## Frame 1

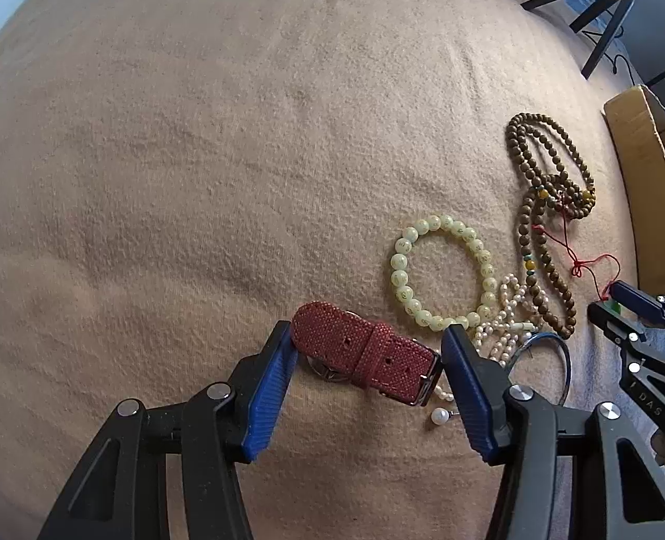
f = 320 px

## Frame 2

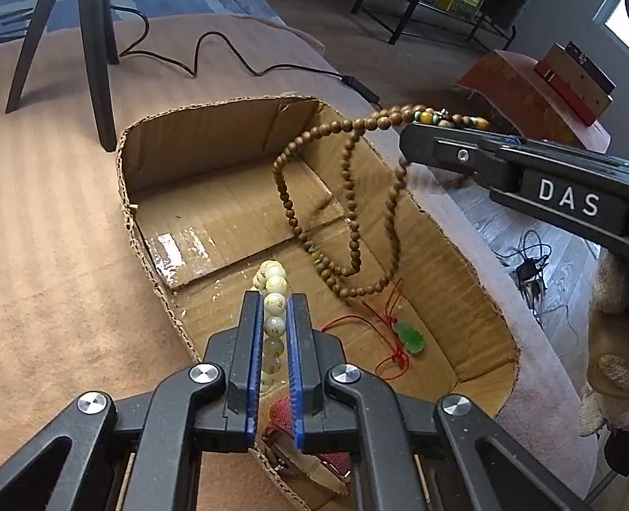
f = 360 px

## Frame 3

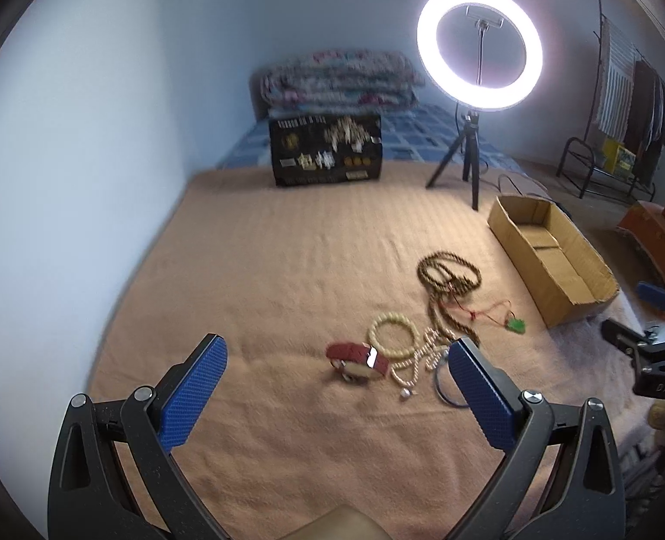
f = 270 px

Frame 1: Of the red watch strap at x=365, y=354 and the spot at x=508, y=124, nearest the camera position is the red watch strap at x=365, y=354.
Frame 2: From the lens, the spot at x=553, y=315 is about 92.2 centimeters away.
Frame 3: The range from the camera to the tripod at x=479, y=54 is 31.0 centimeters.
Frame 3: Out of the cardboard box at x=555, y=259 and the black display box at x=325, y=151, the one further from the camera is the black display box.
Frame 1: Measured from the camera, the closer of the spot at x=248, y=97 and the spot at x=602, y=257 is the spot at x=248, y=97.
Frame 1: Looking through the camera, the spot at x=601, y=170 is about 20.7 centimeters away.
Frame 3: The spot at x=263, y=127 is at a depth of 102.5 centimeters.
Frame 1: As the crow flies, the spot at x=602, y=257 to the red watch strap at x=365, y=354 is 22.5 centimeters.
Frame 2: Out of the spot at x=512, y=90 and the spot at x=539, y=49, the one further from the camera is the spot at x=539, y=49.
